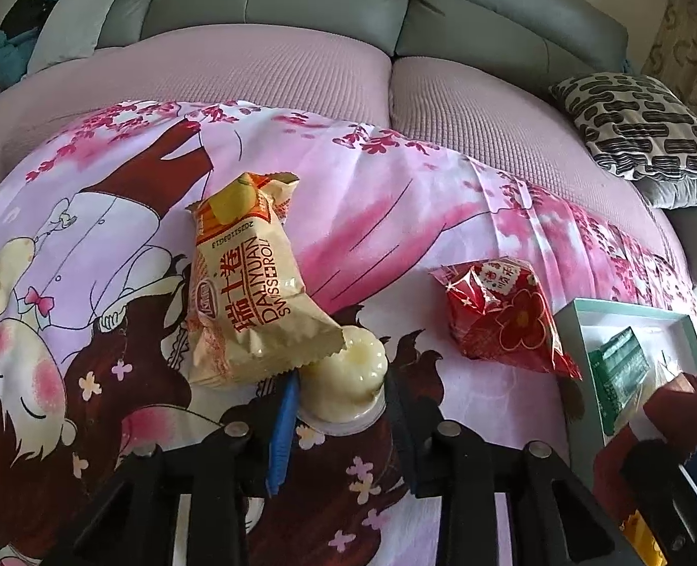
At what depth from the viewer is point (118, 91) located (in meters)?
0.29

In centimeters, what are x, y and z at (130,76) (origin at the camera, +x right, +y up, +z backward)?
(-34.9, 34.2, -32.3)

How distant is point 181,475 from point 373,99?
45.5 centimetres

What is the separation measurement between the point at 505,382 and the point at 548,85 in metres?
0.88

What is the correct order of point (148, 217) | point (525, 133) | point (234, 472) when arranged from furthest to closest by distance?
point (525, 133), point (148, 217), point (234, 472)

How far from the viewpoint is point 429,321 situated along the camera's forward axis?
0.522ft

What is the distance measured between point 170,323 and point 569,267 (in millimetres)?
282

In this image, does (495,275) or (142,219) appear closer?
(495,275)

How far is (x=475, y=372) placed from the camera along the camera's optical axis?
0.481 feet

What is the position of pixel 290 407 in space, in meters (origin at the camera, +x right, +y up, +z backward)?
(-0.019, -0.040, -0.093)

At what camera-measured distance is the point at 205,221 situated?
0.416ft

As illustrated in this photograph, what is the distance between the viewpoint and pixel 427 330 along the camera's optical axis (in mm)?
155

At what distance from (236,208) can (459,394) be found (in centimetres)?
13.4

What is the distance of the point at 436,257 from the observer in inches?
7.30

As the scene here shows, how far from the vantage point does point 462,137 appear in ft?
1.08

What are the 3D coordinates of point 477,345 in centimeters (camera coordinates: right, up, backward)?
(6.1, -2.9, -13.7)

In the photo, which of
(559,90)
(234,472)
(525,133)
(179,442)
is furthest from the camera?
(559,90)

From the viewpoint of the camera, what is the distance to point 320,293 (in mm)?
156

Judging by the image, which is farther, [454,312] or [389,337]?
[389,337]

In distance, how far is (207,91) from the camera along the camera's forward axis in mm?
294

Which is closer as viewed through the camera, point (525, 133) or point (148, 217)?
point (148, 217)

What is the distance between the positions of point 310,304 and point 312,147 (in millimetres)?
156

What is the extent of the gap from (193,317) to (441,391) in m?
0.12
